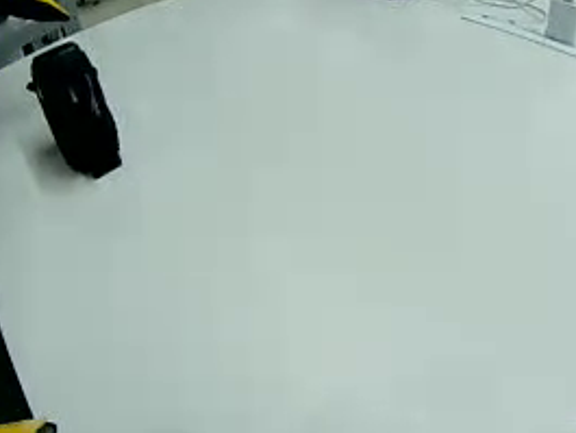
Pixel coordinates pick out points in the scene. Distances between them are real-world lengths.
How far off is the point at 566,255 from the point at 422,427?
5.24 inches

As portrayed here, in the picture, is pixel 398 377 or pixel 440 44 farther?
pixel 440 44

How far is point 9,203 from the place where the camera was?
1.020ft

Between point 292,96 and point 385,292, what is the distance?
0.717 ft

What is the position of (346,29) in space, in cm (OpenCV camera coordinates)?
(6.7, -21.9, 50.7)

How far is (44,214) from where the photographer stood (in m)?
0.30

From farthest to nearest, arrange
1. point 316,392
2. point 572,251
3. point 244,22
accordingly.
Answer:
1. point 244,22
2. point 572,251
3. point 316,392

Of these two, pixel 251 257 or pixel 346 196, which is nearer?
pixel 251 257

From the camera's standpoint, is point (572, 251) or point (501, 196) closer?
point (572, 251)

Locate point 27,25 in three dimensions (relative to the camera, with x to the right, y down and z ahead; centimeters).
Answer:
(-66.6, -48.2, 96.7)

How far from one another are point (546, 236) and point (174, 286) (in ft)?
0.69

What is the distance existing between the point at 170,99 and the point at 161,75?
0.209 feet

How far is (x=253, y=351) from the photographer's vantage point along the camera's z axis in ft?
0.67

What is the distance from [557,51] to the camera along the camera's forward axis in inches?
17.50

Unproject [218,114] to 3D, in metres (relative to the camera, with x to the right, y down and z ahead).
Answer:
(-0.058, -0.084, 0.373)

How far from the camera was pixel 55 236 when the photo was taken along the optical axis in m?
0.28

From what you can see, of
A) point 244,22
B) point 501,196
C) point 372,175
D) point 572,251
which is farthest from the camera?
point 244,22

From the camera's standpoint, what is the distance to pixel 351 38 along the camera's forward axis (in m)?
0.48

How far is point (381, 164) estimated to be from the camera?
30.3 cm

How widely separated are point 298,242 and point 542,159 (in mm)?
187

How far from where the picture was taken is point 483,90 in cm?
37.3

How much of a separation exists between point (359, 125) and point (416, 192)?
0.288 feet

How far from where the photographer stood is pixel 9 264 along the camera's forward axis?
261 millimetres
